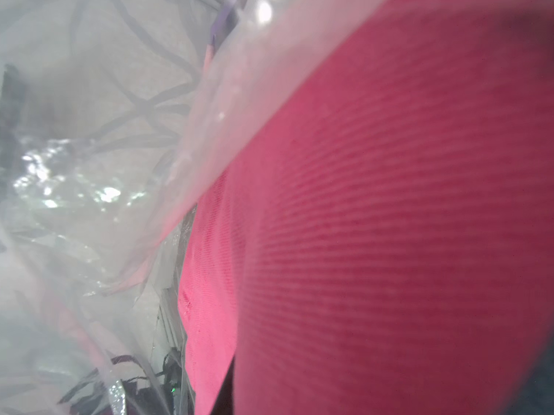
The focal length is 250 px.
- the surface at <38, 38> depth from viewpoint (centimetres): 49.2
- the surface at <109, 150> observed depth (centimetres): 53.4
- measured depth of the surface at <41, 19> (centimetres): 49.0
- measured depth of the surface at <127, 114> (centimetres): 57.9
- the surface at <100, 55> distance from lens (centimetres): 54.8
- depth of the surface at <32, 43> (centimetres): 48.8
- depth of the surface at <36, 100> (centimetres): 49.4
